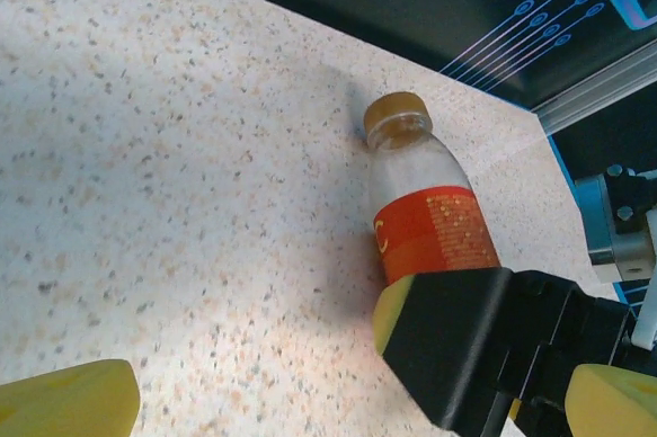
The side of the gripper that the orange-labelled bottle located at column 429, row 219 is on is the right.
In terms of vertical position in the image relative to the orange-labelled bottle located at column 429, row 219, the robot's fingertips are further down.
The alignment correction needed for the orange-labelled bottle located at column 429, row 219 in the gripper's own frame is 1.5 in to the right and 0.8 in down.
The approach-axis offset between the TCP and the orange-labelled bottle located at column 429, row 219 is 4.9 in.
